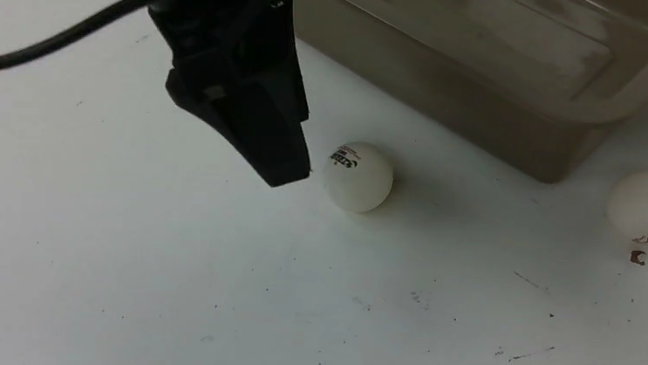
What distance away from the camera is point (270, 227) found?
45.8cm

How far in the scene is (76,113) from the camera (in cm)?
52.5

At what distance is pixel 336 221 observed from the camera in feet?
1.503

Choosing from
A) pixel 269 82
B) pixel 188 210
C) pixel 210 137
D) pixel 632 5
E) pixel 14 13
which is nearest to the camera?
pixel 269 82

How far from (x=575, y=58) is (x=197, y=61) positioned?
1.046 ft

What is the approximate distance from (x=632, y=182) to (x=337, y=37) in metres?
0.205

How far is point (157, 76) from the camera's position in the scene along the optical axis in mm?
544

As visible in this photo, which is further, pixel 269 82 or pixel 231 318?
pixel 231 318

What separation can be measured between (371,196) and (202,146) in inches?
4.80

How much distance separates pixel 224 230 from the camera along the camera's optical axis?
45.9cm

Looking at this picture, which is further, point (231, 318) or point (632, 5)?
point (632, 5)

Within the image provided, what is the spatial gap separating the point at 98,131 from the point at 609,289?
12.74 inches

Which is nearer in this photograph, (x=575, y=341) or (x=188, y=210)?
(x=575, y=341)

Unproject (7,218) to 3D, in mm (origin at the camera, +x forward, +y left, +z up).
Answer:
(473, 183, -22)

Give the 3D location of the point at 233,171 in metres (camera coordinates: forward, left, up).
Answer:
(0.487, 0.055, 0.006)

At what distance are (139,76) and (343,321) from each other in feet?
0.771

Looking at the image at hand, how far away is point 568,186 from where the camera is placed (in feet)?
1.530

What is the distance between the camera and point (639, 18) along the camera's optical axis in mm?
553

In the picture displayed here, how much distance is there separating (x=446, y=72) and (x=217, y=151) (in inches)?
5.97

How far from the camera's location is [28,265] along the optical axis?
1.479 ft

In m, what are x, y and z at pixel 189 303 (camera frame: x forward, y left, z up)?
(0.428, 0.072, -0.065)

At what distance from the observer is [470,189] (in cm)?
46.8

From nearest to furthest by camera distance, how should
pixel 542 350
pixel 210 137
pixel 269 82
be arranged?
pixel 269 82, pixel 542 350, pixel 210 137
